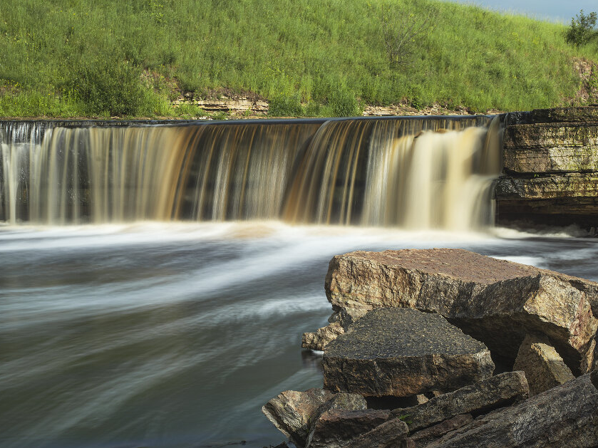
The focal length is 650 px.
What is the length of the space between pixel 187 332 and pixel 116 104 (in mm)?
16055

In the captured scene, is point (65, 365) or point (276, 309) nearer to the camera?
point (65, 365)

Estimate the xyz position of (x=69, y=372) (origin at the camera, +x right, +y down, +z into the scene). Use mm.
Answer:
(-1538, 994, 4438)

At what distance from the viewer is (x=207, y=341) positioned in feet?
16.9

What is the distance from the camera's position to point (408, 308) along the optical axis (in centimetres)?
414

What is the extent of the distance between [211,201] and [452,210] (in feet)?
15.8

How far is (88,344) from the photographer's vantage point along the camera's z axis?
5057mm

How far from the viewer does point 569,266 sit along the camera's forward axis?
8.16m

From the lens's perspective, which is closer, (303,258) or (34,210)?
(303,258)

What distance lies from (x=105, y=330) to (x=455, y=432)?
3.76 meters

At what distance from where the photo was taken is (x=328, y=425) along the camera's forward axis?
2.77 metres

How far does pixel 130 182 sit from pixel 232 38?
15327 millimetres

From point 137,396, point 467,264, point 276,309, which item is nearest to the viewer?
point 137,396

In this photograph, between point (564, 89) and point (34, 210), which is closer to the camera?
point (34, 210)

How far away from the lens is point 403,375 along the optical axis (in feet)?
10.6

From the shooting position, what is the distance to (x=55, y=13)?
25.3m

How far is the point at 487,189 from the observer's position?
11.2 metres

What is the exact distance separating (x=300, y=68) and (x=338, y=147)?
600 inches

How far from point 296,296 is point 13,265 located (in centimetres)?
456

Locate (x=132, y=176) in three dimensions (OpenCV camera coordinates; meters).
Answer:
(-3.51, -0.99, 13.81)

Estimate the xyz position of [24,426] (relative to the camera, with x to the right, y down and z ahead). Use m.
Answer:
(-1.48, 1.09, 3.58)

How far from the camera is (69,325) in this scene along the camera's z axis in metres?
5.65

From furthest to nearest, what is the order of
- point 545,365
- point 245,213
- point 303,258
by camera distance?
point 245,213 → point 303,258 → point 545,365
